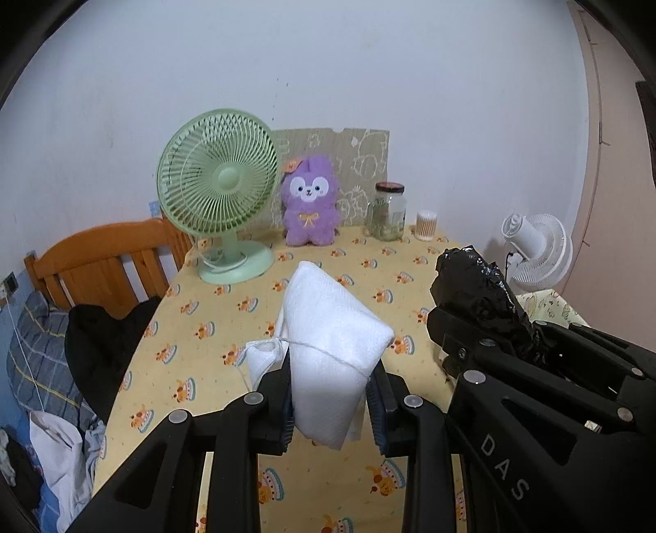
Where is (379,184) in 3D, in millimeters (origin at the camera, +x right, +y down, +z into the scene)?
(119, -251, 577)

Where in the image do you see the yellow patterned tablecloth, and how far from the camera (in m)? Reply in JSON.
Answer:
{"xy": [230, 328], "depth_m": 0.371}

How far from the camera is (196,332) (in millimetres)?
359

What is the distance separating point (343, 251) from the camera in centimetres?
57.7

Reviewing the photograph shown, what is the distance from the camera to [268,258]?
537 millimetres

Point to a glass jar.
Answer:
(388, 211)

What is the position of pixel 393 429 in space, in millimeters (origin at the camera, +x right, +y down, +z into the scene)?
(20, 44, 68)

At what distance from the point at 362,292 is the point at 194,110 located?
1.998 feet

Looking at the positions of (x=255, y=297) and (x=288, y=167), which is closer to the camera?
(x=255, y=297)

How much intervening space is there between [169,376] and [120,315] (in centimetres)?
69.6

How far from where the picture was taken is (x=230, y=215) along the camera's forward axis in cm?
37.9

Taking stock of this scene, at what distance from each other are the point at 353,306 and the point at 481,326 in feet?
0.192

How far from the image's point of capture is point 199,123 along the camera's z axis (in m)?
0.273

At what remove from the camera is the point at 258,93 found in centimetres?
46.9

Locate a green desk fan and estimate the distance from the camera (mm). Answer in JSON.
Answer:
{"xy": [217, 189], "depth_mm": 333}

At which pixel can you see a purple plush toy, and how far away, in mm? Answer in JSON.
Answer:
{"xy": [310, 201], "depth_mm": 557}

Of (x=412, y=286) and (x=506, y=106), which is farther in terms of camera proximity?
(x=506, y=106)

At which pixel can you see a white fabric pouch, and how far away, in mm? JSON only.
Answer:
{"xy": [328, 328], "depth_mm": 94}

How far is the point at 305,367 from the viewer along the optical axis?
86 millimetres

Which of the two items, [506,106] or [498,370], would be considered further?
[506,106]

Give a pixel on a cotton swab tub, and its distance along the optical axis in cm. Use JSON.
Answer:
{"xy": [427, 226], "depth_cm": 61.4}

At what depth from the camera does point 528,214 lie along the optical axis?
76.3 centimetres

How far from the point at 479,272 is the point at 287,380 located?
9.4 centimetres
